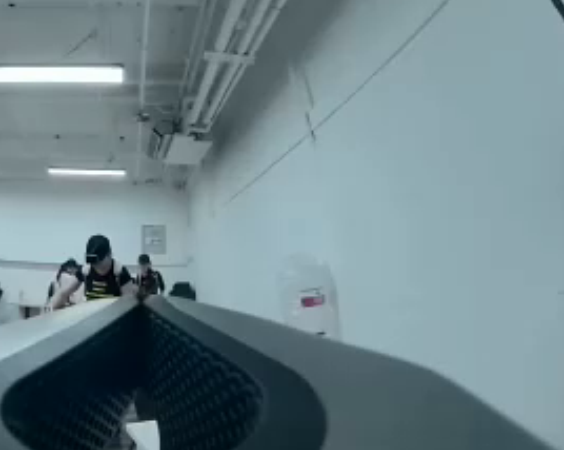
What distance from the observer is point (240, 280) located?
3.48 meters

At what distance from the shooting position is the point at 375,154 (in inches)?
65.26

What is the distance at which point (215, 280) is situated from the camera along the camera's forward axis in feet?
14.27

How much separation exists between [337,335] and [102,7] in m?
3.08

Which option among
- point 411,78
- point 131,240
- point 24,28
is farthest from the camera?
point 131,240

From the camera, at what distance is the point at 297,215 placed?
2397 millimetres

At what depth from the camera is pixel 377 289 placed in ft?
5.69

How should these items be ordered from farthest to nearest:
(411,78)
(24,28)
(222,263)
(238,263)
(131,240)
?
(131,240), (222,263), (238,263), (24,28), (411,78)

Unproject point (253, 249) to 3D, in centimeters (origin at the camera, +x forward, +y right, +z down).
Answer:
(315.1, -26.2, 23.3)

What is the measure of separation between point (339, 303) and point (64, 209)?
4.91 meters

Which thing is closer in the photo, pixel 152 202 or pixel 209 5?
pixel 209 5

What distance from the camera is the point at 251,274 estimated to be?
323.4 cm

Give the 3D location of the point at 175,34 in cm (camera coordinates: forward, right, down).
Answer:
(261.0, -93.0, -184.6)

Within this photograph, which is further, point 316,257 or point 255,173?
point 255,173

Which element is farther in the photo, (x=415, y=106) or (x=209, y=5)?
(x=209, y=5)

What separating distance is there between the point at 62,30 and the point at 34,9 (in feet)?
1.15

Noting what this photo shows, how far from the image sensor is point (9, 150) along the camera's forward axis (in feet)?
11.93

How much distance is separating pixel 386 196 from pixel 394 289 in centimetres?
43.2

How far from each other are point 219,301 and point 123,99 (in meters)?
2.84

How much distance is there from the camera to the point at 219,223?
4096 mm

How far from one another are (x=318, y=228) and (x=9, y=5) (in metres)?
3.12

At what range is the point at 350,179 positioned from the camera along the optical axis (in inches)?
73.29

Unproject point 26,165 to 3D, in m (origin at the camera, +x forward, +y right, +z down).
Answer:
(4.117, -4.230, -0.841)
